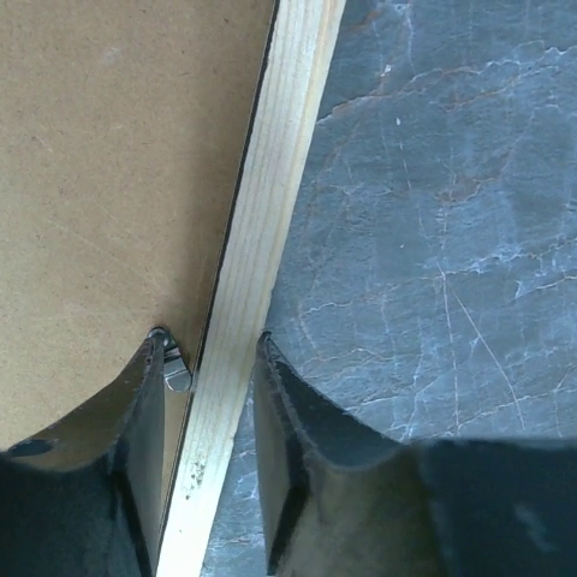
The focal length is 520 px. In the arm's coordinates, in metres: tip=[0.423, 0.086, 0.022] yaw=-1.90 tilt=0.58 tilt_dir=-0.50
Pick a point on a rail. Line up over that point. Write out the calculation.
Rail: pixel (275, 156)
Spot straight below the gripper: (211, 348)
Offset right in the picture ≈ 0.015 m
Offset up in the picture ≈ 0.054 m
Picture right, in the arm's axes = (cos(yaw), sin(yaw)) = (cos(-1.90), sin(-1.90)) = (-0.323, -0.946)
Picture up, in the arm's axes = (-sin(yaw), cos(yaw)) = (0.946, -0.323)
Move = offset right × picture right + offset up × picture up = 0.015 × (-0.323, -0.946) + 0.054 × (0.946, -0.323) = (0.046, -0.032) m
Goal = tip + move = (0.423, 0.086) + (0.046, -0.032) = (0.469, 0.054) m
Distance to move = √(0.046² + (-0.032)²) = 0.056 m
Lined up before moving (within 0.02 m)? 0.056 ≥ 0.02, so no
